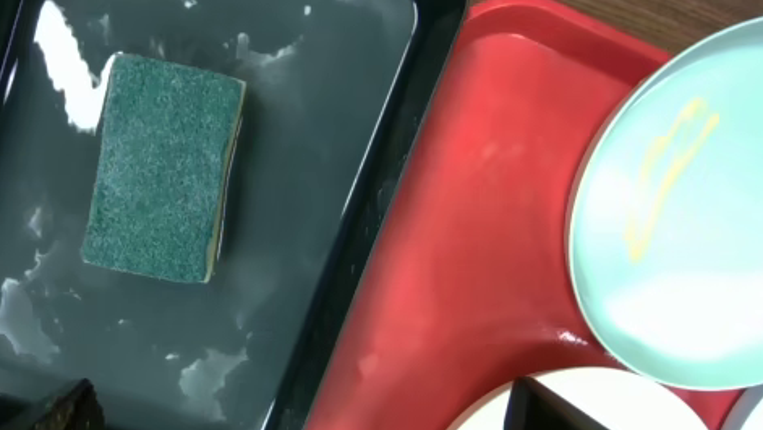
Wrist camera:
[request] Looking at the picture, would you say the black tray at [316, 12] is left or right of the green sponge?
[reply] Right
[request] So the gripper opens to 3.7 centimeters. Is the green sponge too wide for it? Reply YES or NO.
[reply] YES
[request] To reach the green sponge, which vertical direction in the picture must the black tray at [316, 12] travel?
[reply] Down
